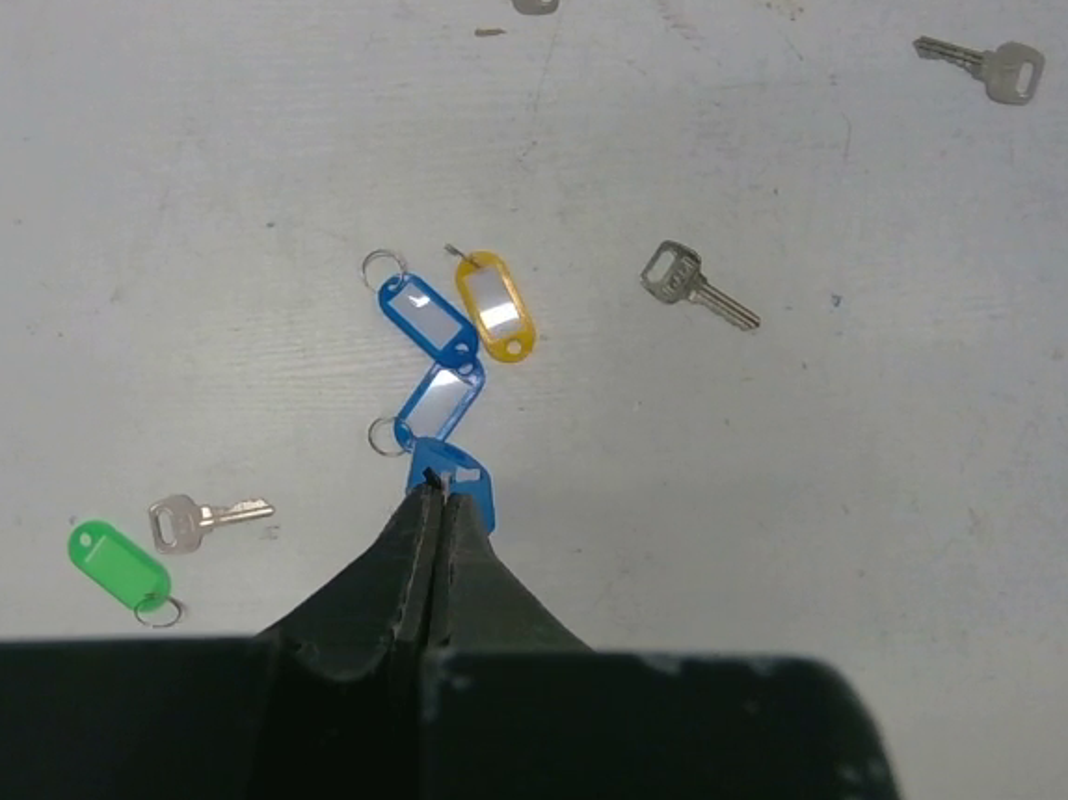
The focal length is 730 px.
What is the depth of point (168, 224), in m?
0.31
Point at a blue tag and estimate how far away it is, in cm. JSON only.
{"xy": [421, 311], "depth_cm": 30.6}
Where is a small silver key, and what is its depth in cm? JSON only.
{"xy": [1013, 69], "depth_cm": 30.2}
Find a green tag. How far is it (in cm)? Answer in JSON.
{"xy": [103, 551], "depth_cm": 30.9}
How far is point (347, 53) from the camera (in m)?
0.31
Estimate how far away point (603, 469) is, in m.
0.30
